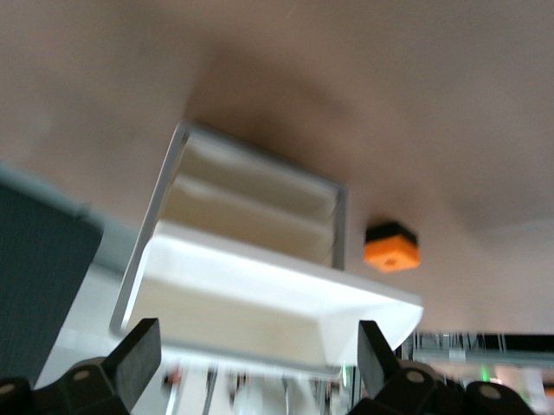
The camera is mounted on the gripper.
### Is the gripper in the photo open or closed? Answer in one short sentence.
The gripper is open.

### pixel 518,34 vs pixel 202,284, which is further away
pixel 202,284

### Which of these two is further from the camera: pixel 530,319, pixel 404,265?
pixel 530,319

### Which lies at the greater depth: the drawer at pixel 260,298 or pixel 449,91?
the drawer at pixel 260,298

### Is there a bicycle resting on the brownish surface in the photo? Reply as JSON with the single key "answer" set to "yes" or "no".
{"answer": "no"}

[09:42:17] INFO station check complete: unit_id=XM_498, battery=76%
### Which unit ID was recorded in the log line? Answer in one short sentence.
The recorded unit ID was XM_498.

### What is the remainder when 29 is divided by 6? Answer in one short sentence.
The remainder is 5.

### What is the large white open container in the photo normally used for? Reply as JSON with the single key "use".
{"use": "holding or storing items"}

